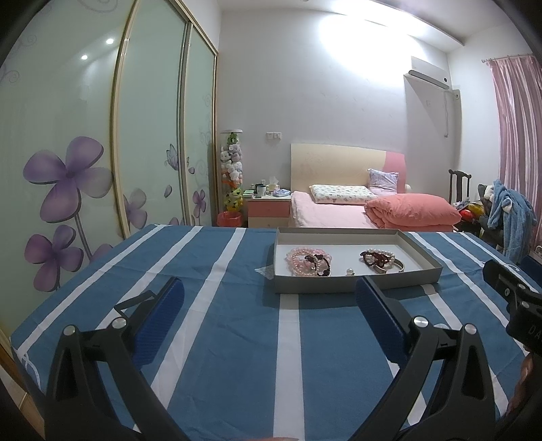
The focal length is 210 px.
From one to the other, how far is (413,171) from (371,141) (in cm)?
75.8

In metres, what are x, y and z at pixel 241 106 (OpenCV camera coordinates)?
(-0.343, -1.336, 2.146)

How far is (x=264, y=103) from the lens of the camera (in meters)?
2.13

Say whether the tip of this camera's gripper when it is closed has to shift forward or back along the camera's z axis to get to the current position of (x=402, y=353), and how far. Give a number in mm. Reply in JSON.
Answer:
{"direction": "back", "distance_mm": 78}

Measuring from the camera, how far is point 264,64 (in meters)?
1.96

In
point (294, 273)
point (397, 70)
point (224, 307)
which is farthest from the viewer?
point (397, 70)

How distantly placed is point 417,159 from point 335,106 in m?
1.33

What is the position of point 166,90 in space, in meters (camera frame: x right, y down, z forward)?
(-0.737, -0.923, 1.124)

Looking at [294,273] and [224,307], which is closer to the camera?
[224,307]

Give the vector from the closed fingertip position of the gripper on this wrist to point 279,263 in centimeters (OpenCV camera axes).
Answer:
(1.7, 4.6, 27.0)

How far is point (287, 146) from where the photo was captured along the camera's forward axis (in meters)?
2.28

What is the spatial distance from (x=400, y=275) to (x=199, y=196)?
1880 millimetres

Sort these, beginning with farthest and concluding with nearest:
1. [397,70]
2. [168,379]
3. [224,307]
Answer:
[397,70] > [224,307] > [168,379]

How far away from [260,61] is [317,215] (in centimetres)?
195.6

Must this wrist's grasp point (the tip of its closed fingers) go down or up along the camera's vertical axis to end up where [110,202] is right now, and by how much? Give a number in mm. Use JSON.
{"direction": "up", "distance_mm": 122}

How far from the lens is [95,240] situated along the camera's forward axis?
63.4cm

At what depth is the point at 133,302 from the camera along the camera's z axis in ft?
0.86

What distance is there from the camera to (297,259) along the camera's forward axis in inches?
15.46

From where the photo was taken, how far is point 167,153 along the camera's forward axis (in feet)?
4.26

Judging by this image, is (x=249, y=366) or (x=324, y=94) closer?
(x=249, y=366)

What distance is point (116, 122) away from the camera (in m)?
0.68

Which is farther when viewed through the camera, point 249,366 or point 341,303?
point 341,303

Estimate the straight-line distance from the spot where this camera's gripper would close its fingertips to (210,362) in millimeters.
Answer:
150

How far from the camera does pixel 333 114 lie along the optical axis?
6.992 ft

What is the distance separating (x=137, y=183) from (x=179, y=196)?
0.57 m

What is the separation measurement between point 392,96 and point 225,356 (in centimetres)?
297.6

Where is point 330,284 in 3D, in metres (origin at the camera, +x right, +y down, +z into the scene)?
(0.092, 0.097, 0.300)
